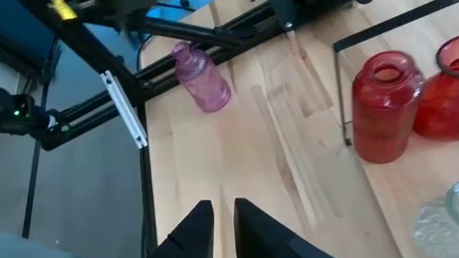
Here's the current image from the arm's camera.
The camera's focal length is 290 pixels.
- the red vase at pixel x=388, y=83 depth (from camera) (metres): 0.226
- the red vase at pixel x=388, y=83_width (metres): 0.053
